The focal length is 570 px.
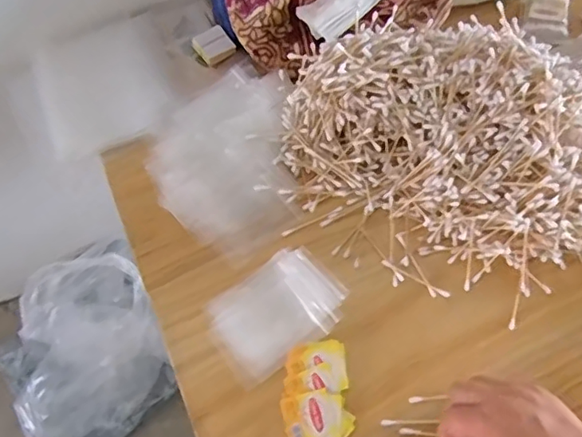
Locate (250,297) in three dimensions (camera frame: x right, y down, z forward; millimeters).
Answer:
(-39, 76, 556)

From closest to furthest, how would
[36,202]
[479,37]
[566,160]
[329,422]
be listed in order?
[329,422], [566,160], [479,37], [36,202]

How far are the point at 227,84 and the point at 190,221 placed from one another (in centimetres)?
17.4

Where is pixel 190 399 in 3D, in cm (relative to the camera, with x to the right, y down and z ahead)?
(-9.3, 16.7, 52.9)

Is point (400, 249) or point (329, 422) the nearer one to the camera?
point (329, 422)

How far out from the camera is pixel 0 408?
3.554 ft

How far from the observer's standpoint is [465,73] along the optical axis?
1.949ft

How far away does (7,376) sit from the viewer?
3.578ft

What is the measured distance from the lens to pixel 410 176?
61.9 cm

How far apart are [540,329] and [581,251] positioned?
9.0 centimetres

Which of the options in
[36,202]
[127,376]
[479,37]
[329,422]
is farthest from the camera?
[36,202]

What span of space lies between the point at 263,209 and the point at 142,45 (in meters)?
0.289

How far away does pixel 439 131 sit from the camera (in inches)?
23.09

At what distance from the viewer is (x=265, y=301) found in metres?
0.552

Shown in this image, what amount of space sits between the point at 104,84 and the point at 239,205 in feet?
0.802

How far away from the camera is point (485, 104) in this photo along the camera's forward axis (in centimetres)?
58.6

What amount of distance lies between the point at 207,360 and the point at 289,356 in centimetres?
7.9

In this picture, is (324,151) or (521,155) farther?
(324,151)

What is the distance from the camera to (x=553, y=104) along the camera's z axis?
1.865 feet

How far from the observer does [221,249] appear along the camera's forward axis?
1.926 feet

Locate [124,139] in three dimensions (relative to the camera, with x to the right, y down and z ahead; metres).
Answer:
(-0.198, -0.095, 0.683)

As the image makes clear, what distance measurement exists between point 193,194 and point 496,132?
1.053 ft

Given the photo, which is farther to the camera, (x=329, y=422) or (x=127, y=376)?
(x=127, y=376)
